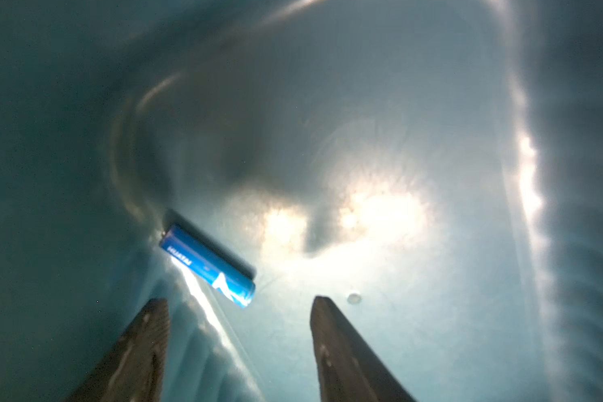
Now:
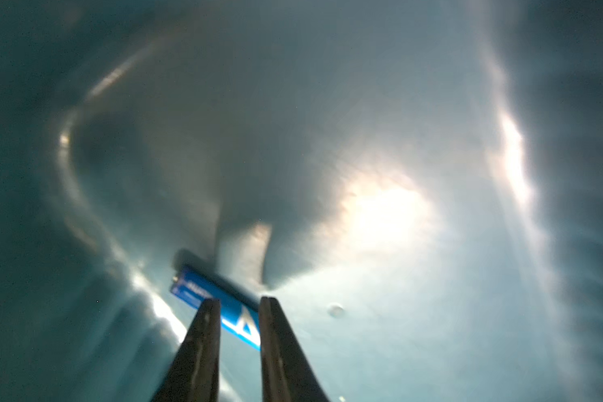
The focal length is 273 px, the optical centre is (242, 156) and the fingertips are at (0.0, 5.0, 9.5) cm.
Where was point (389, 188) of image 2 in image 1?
[409, 191]
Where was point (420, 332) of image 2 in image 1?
[426, 323]
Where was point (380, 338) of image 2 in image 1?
[390, 325]
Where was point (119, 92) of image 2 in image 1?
[174, 89]
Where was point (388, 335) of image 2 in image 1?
[397, 323]
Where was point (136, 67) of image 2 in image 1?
[188, 69]
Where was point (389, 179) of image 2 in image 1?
[412, 184]
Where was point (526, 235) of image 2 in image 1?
[530, 241]
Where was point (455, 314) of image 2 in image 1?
[460, 308]
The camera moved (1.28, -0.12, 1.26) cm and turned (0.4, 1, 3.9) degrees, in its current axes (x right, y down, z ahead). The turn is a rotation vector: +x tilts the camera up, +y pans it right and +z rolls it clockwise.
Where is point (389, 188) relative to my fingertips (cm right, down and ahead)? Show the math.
In image 1: (409, 191)
Lens distortion: small
Without the rotation = (409, 191) rotated by (-0.4, -1, -3.9) degrees = (405, 181)
Disparity in x = 405 - 389 = 16 px
Pixels from centre = 405 - 242 = 163 px
Depth = (focal length × move right - pixels from centre × move ahead) / disparity = (273 × 1.28 - 163 × 1.26) / 16 = (349.44 - 205.38) / 16 = 144.06 / 16 = 9.0 cm
Right of the camera = (x - centre x) × depth / focal length = (389 - 242) × 9.0 / 273 = 4.8 cm
Down from the camera = (y - centre y) × depth / focal length = (188 - 156) × 9.0 / 273 = 1.1 cm
Offset = (right, down, depth) - fingertips = (4.8, 1.1, 9.0) - (0.0, 5.0, 9.5) = (4.8, -3.9, -0.5) cm
Between the fingers? no
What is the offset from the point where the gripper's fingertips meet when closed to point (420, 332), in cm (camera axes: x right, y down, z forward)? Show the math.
In image 1: (426, 323)
Lens distortion: small
Without the rotation = (426, 323) rotated by (-0.4, -1, -3.9) degrees = (431, 311)
Disparity in y = 311 - 332 = -21 px
Pixels from centre = 311 - 156 = 155 px
Depth = (focal length × move down - pixels from centre × move ahead) / disparity = (273 × (-0.12) - 155 × 1.26) / (-21) = (-32.76 - 195.3) / (-21) = -228.06 / (-21) = 10.9 cm
Right of the camera ≈ 7.1 cm
Down from the camera ≈ 6.6 cm
Offset = (right, down, depth) - fingertips = (7.1, 6.6, 10.9) - (0.0, 5.0, 9.5) = (7.1, 1.6, 1.4) cm
Between the fingers? no
